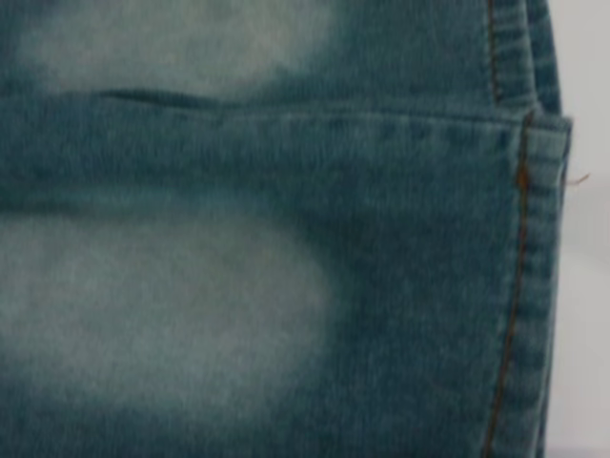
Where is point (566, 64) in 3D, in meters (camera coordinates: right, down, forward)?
(0.122, -0.079, 0.277)

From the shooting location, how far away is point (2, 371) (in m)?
0.266

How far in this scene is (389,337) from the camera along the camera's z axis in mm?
240

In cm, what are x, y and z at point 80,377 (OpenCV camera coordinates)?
(-10.2, 6.5, 25.9)

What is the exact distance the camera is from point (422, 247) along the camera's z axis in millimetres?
247

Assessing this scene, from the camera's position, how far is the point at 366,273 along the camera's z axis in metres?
0.249

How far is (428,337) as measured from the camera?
23.7cm

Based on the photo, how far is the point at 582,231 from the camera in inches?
9.85

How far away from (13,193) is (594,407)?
282mm

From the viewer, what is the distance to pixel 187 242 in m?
0.271

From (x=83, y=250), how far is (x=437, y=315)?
6.68 inches

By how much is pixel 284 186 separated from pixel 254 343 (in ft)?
0.231

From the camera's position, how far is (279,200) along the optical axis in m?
0.263

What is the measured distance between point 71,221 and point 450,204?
0.182 meters

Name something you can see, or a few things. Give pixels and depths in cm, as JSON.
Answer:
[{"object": "stitched hem", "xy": [534, 287], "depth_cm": 23.3}]
